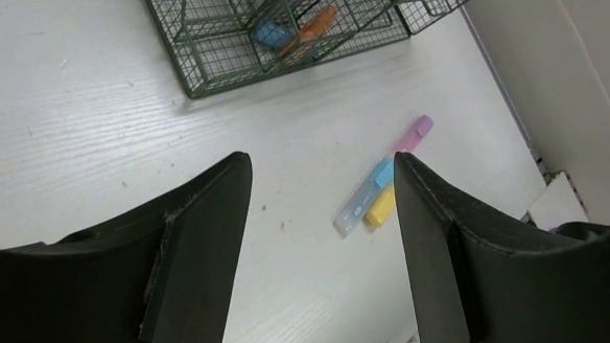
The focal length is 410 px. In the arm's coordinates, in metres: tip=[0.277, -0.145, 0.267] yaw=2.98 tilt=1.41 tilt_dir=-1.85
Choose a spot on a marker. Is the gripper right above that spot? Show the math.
Marker: at (379, 179)
Where the gripper would land: (148, 252)
Error right in the image ≈ 0.250 m
Error up in the image ≈ 0.108 m
Image right, in the arm's axes = (cos(yaw), sin(yaw)) = (cos(2.98), sin(2.98)) = (-0.987, 0.161)
Image up, in the arm's axes = (-sin(yaw), cos(yaw)) = (-0.161, -0.987)
Move = error right * image right + error up * image up = 0.250 * (-0.987, 0.161) + 0.108 * (-0.161, -0.987) = (-0.264, -0.066) m
Goal = tip + move = (0.277, -0.145) + (-0.264, -0.066) = (0.013, -0.211) m
Distance to move = sqrt((-0.264)^2 + (-0.066)^2) = 0.272 m
Lined up (within 0.02 m)? 0.272 >= 0.02, so no
